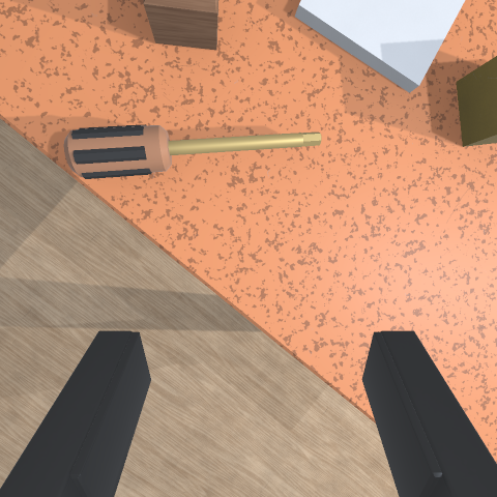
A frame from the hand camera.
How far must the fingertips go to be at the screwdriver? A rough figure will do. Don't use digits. Eleven centimetres
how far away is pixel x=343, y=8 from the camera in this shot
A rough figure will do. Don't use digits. Eighteen centimetres
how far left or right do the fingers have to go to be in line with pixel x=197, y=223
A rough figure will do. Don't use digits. Left: three centimetres
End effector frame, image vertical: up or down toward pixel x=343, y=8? Up
